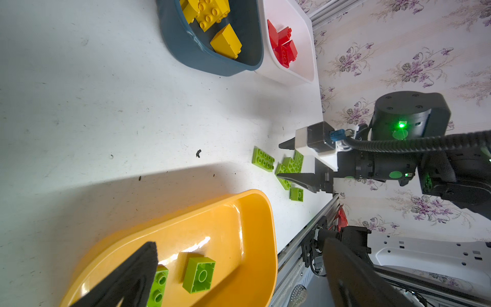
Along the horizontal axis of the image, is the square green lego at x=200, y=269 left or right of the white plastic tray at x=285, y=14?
left
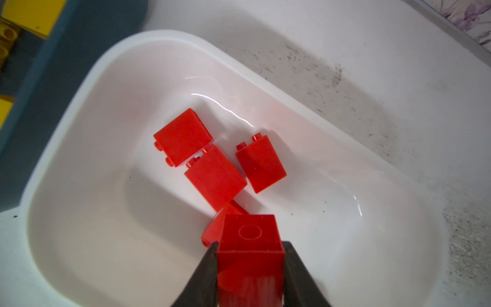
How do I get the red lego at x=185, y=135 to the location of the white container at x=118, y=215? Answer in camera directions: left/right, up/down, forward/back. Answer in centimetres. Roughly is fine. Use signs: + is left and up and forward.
[7, -7, 1]
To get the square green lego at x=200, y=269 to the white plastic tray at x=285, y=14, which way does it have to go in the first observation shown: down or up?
up
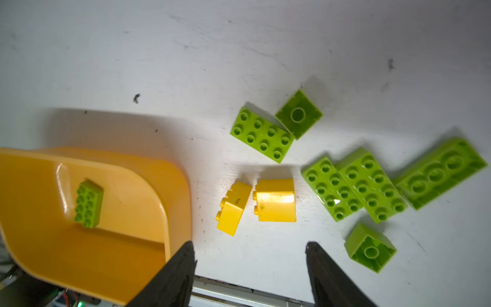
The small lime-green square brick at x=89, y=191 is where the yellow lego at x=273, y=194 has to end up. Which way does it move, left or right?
left
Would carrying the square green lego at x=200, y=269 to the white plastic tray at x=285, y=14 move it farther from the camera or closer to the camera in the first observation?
farther
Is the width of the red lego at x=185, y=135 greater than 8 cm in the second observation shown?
nope
